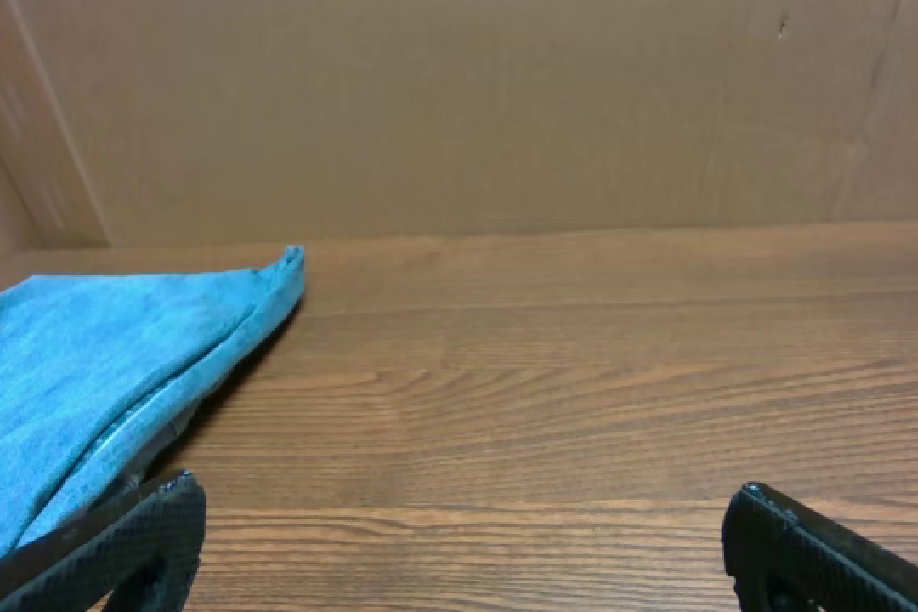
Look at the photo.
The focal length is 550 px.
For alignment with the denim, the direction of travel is left.
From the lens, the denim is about 15 inches away.
